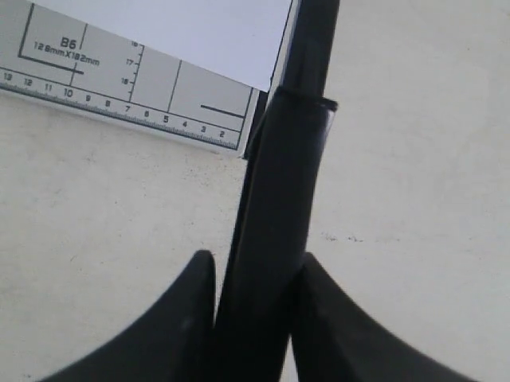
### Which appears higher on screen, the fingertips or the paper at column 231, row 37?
the paper at column 231, row 37

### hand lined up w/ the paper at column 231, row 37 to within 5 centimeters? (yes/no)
no

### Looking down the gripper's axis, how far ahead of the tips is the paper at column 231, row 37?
around 12.1 centimeters

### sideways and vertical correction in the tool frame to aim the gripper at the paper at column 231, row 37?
left 1.0 centimeters and up 6.7 centimeters

